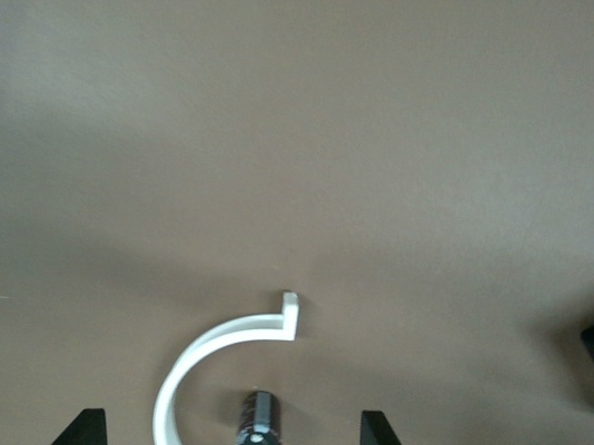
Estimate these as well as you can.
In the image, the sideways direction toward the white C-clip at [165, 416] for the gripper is left.
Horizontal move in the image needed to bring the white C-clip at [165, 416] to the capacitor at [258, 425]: right.
